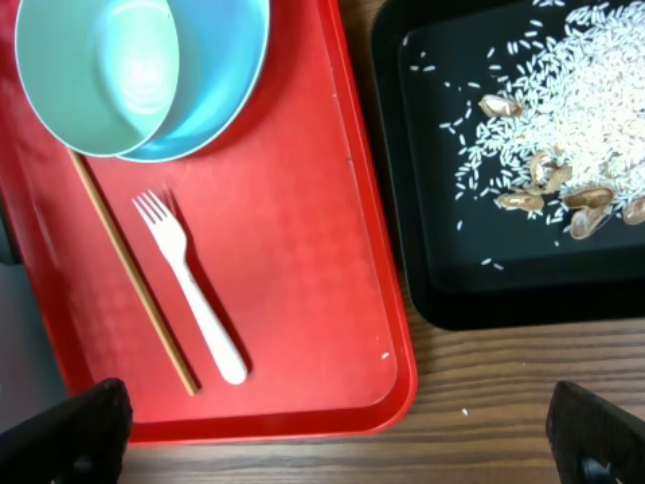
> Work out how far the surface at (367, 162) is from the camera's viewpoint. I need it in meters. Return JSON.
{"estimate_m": 0.268}
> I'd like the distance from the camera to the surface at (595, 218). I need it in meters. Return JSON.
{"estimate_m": 0.244}
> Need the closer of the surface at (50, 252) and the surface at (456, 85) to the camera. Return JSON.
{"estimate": "surface at (456, 85)"}
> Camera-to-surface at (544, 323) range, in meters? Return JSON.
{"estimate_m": 0.244}
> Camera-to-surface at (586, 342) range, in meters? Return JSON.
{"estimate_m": 0.266}
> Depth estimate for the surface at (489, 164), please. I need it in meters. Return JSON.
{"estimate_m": 0.259}
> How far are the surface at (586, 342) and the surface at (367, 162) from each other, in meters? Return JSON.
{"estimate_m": 0.178}
